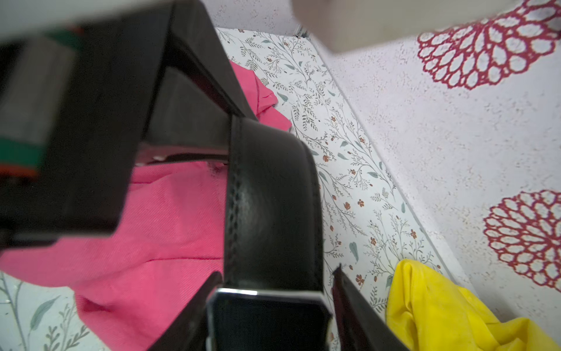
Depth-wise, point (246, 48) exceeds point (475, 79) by 13.2 cm.
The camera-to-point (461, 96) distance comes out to 39.3 cm.
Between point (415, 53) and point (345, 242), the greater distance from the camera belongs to point (415, 53).
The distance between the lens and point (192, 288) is 21.5 cm.
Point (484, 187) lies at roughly 39.4 cm from the camera.
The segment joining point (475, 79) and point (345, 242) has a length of 38.0 cm.
